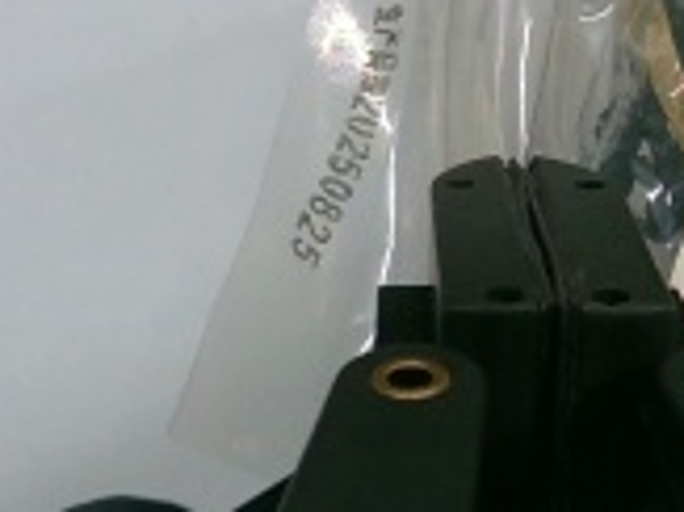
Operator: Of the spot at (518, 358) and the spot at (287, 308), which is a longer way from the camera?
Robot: the spot at (287, 308)
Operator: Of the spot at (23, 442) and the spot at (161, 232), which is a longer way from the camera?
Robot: the spot at (161, 232)
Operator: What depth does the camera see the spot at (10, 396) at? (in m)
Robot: ~0.203 m
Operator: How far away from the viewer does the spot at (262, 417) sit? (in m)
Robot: ~0.203 m
